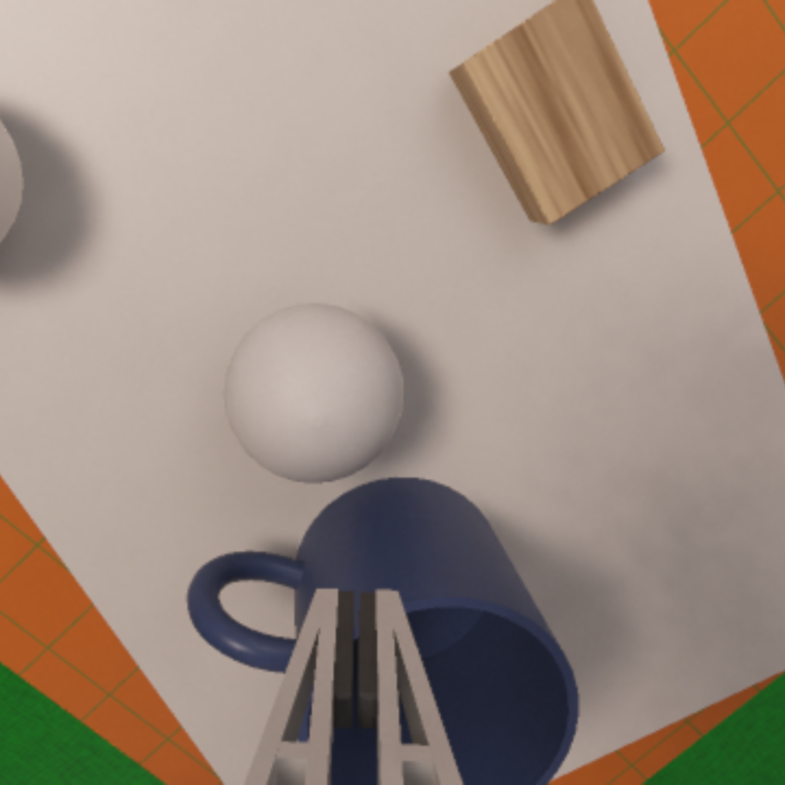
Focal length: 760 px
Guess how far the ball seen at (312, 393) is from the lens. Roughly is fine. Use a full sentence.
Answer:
Seen from the camera, the ball seen at (312, 393) lies at a depth of 212 millimetres.
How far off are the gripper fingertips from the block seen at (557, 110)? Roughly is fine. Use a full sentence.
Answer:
The separation between the fingertips and the block seen at (557, 110) measures 181 millimetres.
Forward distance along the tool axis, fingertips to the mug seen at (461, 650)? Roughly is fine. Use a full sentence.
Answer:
Looking down the gripper's axis, the fingertips are behind the mug seen at (461, 650) by 155 millimetres.
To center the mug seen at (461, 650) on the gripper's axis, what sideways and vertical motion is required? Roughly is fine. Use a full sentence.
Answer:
For the TCP to aim directly at the mug seen at (461, 650), the required in-plane correction is 39 millimetres right and 128 millimetres down.
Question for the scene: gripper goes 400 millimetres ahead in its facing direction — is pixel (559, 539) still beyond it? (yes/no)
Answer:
No
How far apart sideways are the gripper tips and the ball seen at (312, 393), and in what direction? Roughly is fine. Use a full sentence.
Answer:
For the fingers to line up with the ball seen at (312, 393), the hand should shift 13 millimetres left.
